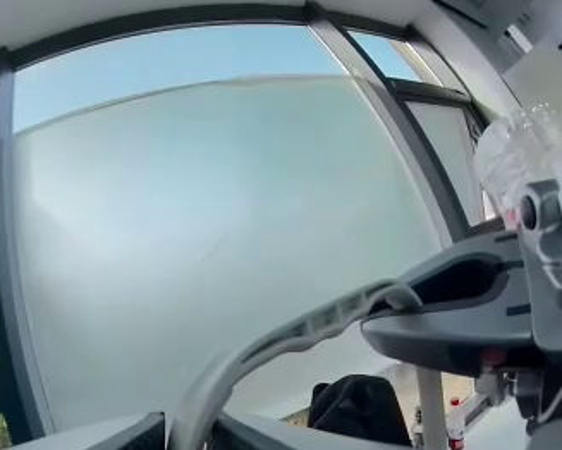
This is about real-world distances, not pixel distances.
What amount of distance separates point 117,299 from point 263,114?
864 millimetres

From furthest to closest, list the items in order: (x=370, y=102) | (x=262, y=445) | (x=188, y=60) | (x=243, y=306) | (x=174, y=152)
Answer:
(x=370, y=102)
(x=188, y=60)
(x=174, y=152)
(x=243, y=306)
(x=262, y=445)

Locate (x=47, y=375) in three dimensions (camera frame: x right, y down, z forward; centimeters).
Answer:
(-62.6, 40.8, 43.6)

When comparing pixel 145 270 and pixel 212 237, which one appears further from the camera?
pixel 212 237

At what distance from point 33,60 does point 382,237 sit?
1706mm

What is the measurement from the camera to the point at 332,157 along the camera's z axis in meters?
1.071

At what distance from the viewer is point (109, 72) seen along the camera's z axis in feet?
2.967

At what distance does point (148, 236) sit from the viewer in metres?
0.703

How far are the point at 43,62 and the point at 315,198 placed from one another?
1.363 meters

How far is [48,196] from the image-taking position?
0.628 metres

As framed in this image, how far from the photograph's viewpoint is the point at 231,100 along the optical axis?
3.321 ft

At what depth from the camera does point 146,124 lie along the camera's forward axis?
2.786ft

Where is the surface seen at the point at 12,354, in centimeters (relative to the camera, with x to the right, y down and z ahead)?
(-64.2, 30.2, 35.2)

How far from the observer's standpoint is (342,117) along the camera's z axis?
1.189 m

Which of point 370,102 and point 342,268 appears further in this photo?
point 370,102

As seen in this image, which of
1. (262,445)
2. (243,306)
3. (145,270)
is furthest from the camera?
(243,306)

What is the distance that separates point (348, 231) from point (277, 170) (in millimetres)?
319

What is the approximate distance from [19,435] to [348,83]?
6.058 ft

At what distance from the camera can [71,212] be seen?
639 millimetres

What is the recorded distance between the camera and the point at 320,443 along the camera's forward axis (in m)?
0.062

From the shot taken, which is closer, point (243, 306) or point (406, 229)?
point (243, 306)

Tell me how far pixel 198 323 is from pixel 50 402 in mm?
511

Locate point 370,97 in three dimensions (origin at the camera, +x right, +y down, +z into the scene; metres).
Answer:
(0.454, -0.618, 1.313)
